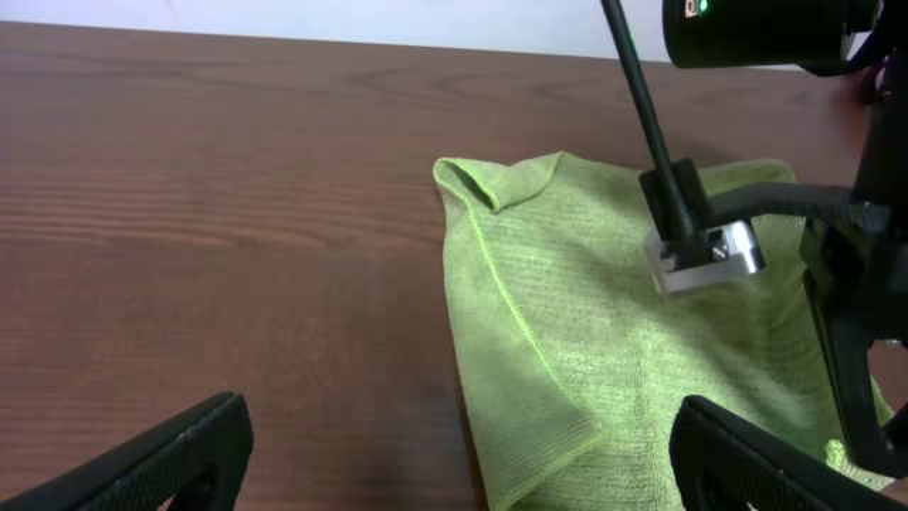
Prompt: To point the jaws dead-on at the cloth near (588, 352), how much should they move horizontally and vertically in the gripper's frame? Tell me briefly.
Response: It's 7.8cm to the right and 9.9cm down.

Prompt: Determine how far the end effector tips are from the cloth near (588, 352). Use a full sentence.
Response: Right now, the cloth near (588, 352) is 19.5cm from the gripper tips.

